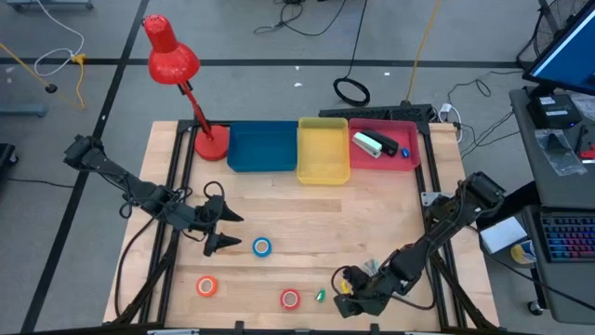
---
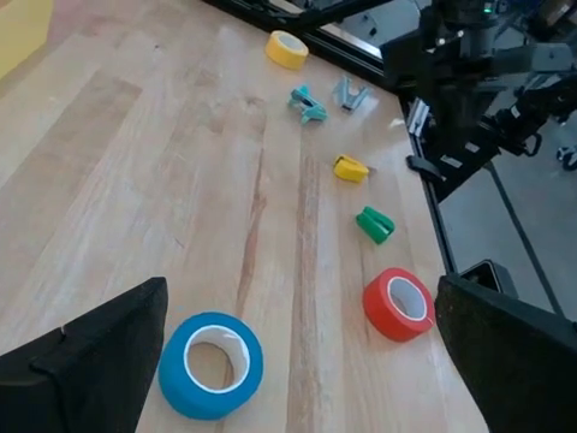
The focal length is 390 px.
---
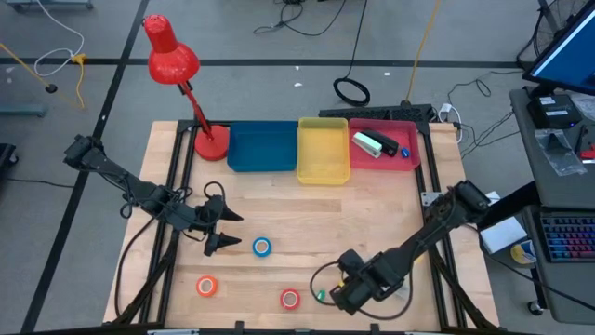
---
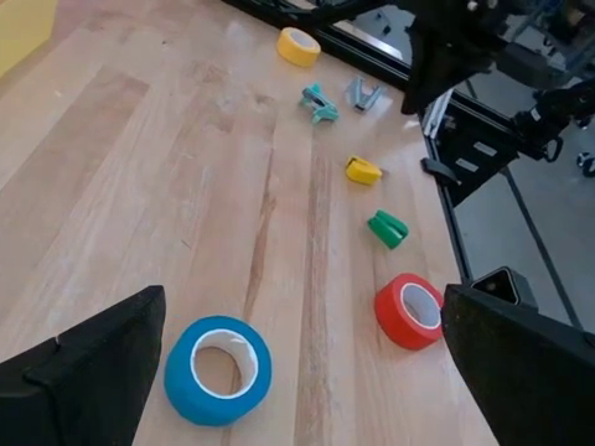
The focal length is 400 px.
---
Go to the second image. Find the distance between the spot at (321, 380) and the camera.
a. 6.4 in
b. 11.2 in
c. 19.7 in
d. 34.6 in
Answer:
b
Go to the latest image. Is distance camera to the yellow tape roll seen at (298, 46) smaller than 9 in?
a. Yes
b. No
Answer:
b
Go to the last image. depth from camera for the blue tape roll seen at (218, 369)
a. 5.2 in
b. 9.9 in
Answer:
b
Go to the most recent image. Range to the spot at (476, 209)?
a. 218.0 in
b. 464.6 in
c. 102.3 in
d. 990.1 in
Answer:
c
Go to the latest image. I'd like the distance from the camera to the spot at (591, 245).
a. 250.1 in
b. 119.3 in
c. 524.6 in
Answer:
b
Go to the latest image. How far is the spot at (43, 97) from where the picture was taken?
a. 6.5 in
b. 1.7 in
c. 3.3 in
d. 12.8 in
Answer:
d
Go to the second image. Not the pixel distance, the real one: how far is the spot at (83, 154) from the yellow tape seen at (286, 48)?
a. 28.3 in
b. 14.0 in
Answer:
b
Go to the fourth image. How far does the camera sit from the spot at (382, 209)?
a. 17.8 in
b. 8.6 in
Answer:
a
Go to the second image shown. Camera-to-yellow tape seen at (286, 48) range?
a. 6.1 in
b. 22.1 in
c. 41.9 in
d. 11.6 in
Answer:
b
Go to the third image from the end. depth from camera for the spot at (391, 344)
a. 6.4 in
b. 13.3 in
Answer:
b
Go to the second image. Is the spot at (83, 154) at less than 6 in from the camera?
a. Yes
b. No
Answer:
b
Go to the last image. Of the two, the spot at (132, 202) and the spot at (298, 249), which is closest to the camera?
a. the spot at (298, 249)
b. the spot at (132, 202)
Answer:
b
